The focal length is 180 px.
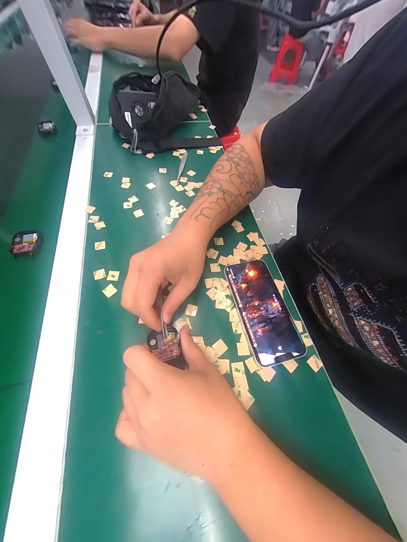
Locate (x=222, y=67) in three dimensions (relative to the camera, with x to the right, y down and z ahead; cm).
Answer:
(7.9, -84.1, 73.9)

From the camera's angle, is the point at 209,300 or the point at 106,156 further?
the point at 106,156

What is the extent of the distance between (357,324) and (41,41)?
0.690 meters

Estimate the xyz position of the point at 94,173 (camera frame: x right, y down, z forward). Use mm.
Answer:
(-219, -196, 361)

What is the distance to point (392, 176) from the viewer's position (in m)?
0.154

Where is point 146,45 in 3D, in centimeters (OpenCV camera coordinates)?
(-23.0, -90.5, 71.5)

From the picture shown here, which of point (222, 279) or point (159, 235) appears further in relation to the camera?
point (159, 235)

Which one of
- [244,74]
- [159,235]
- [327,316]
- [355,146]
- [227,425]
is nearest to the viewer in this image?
[227,425]

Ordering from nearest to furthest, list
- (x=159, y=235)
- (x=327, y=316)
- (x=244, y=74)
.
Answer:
(x=327, y=316) < (x=159, y=235) < (x=244, y=74)

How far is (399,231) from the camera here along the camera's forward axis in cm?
15.0

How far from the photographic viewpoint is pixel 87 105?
16.78 inches

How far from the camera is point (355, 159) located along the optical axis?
0.183 m

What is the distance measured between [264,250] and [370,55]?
22.2 centimetres

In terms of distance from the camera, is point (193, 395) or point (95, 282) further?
point (95, 282)

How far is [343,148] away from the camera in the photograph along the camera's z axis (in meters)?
0.194

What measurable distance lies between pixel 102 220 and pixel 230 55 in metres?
0.913

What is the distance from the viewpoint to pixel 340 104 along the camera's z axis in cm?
18.8

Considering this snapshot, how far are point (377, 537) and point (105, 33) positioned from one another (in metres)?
1.303

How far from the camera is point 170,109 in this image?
410 mm

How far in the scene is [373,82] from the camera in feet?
0.537

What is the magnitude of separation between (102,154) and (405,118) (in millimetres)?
473

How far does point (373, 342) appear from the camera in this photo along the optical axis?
6.86 inches

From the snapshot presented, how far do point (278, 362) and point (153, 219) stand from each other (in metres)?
0.293
